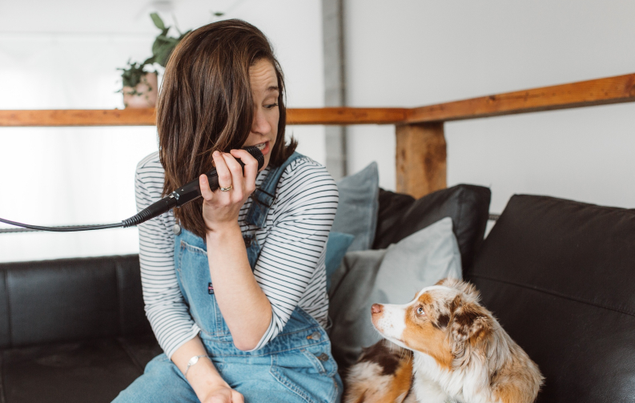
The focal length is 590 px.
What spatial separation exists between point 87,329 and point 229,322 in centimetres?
102

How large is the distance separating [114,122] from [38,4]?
211 inches

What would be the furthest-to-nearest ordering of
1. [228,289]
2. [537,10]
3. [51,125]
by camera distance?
[537,10], [51,125], [228,289]

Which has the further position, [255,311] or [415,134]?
[415,134]

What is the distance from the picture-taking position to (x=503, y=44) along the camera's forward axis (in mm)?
3417

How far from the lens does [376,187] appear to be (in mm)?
1968

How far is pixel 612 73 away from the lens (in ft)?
9.08

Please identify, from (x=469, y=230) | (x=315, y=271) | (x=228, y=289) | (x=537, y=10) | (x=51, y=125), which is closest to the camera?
(x=228, y=289)

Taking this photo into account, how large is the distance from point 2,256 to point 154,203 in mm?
6490

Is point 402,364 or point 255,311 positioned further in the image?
point 402,364

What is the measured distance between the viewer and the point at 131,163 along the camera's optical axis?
7833 mm

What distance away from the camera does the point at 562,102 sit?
1.71 metres

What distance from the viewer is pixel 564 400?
3.60 feet

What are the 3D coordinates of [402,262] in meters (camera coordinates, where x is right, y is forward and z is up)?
(0.22, 1.53, -0.16)

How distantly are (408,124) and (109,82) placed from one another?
21.9 ft

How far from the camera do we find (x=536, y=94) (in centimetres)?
179

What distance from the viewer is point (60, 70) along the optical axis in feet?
26.2

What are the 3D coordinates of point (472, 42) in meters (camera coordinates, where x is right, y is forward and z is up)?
(0.95, 3.67, 0.98)

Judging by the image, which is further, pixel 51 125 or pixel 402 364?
pixel 51 125

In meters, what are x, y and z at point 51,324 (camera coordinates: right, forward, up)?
(-0.84, 1.85, -0.39)

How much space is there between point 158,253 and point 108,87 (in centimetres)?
757

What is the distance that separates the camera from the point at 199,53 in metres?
1.05

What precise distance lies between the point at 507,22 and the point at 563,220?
93.2 inches
